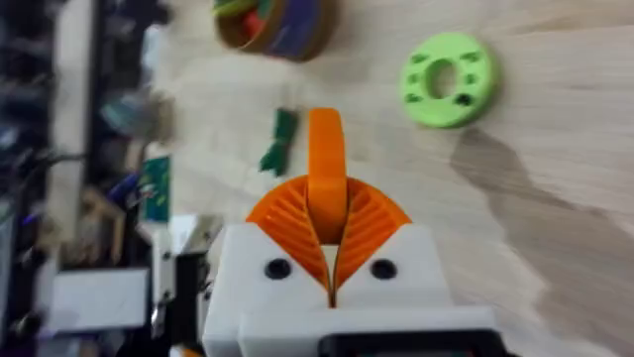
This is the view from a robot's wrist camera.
Input: Distance of the surface at (231, 180) from camera < 1500 millimetres?
Output: Yes.
Input: Which has more distance from the camera: the surface at (617, 187) or the surface at (156, 103)?
Output: The surface at (156, 103).
Input: Is the separation between the surface at (407, 68) and the camera under 600 millimetres?
Output: Yes.
Input: the camera and the surface at (164, 116) less than 600 millimetres apart?
Output: No.
Input: Find the distance between the surface at (506, 113) and the camera. In mm, please.
Output: 320 millimetres.
Input: How distant is the surface at (506, 113) from the surface at (617, 187), in mm?
Output: 100 millimetres.
Input: Is the gap between the camera and the surface at (369, 179) smaller than 200 millimetres?
Output: No.
